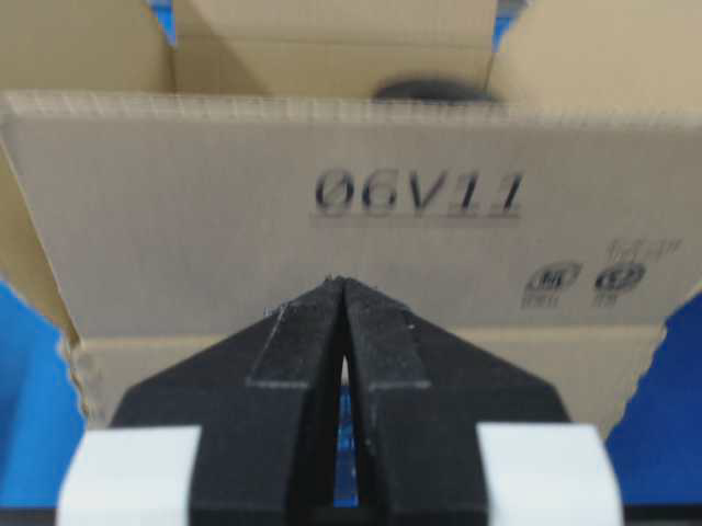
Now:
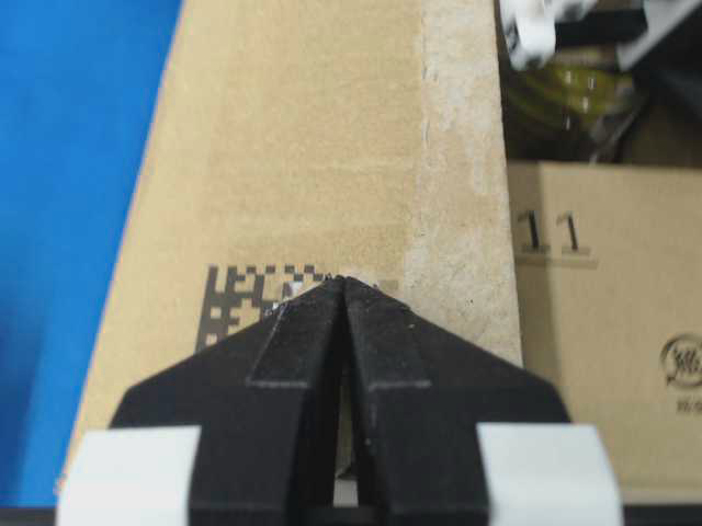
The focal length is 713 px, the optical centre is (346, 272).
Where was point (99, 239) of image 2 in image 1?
hidden
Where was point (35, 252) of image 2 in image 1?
[30, 329]
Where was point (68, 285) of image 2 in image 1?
[56, 349]
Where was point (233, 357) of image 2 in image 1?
on the gripper
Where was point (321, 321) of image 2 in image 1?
on the gripper
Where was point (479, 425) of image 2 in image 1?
on the gripper
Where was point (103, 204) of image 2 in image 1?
hidden
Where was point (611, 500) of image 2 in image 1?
on the gripper
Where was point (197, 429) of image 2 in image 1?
on the gripper
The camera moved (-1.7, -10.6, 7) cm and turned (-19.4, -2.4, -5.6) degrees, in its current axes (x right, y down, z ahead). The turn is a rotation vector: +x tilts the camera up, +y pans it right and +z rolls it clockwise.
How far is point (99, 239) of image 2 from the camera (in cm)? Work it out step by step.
In image 1: hidden, so can't triangulate
Depth by eye ≈ 31.2 cm
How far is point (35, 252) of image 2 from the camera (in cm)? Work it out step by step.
In image 1: (30, 329)
Lens distortion: small
Without the rotation = (30, 329) rotated by (19.4, 2.4, 5.6) degrees = (62, 54)
Disparity in y = 54 - 252 = -198 px
Pixels from centre = 54 - 272 = -218 px
Depth = (focal length × move down - pixels from centre × move ahead) / disparity = (713 × (-10.6) - (-218) × 7) / (-198) = (-7557.8 - (-1526)) / (-198) = -6031.8 / (-198) = 30.5 cm
